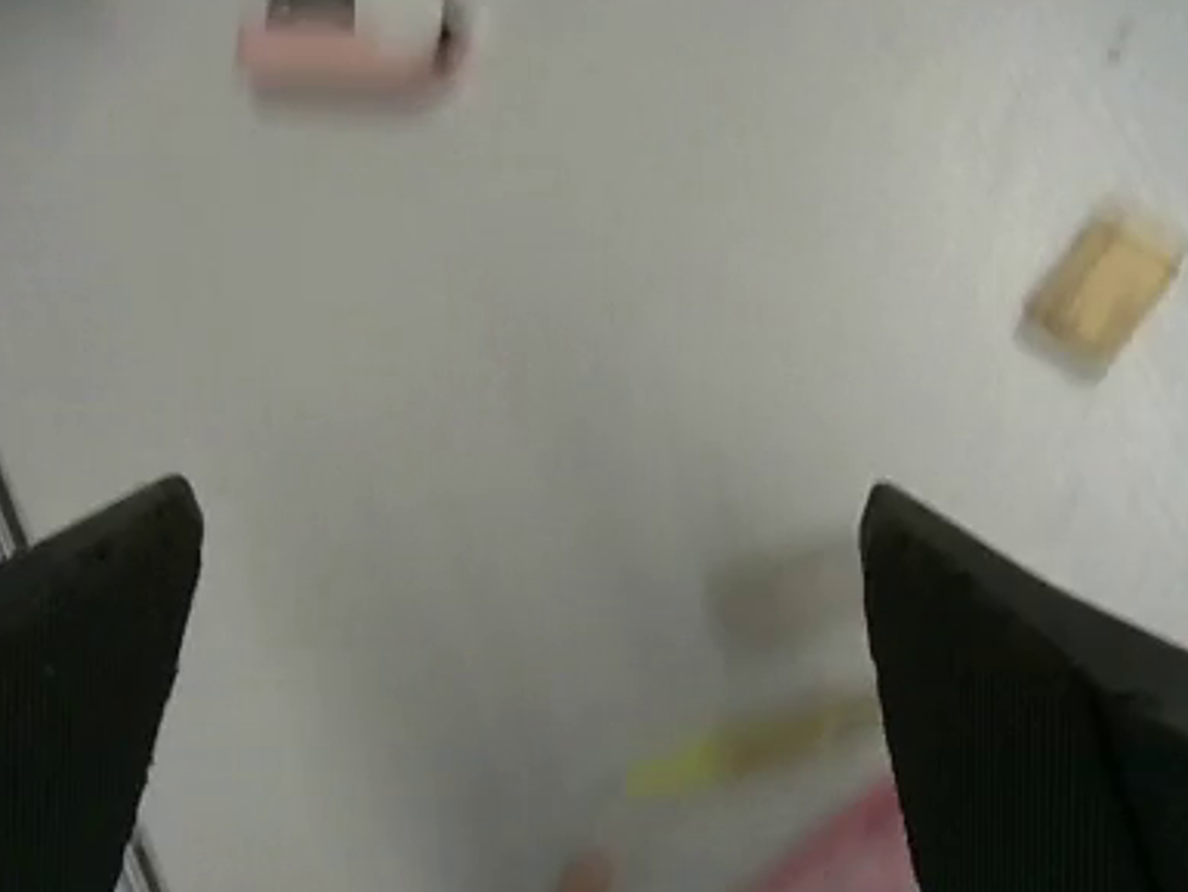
1. open gripper how much for the beige eraser?
0.025 m wide.
